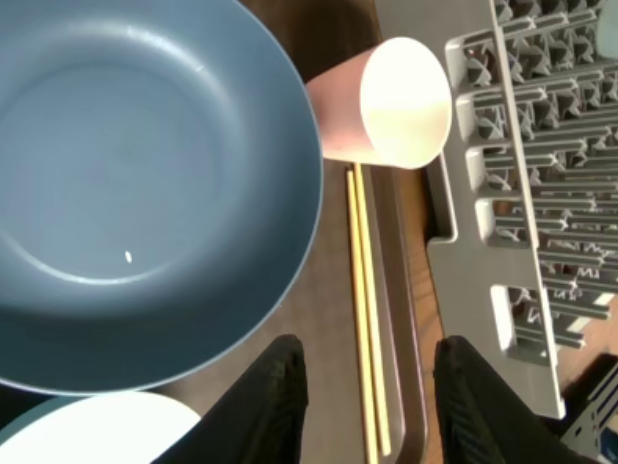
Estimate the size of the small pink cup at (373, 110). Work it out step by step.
Physical span: about 8.4 cm
Opposite edges: (319, 124), (448, 92)
Apparent span = sqrt((448 - 319)^2 + (124 - 92)^2) = 133 px
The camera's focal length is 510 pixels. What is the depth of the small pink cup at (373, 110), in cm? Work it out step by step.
Distance from the camera = focal length * physical span / apparent span = 510 * 8.4 / 133 = 32.2 cm
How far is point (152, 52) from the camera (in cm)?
27.6
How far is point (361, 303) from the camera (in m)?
0.38
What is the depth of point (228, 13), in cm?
26.7
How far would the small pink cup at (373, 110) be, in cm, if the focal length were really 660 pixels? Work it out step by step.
Distance from the camera = focal length * physical span / apparent span = 660 * 8.4 / 133 = 41.7 cm
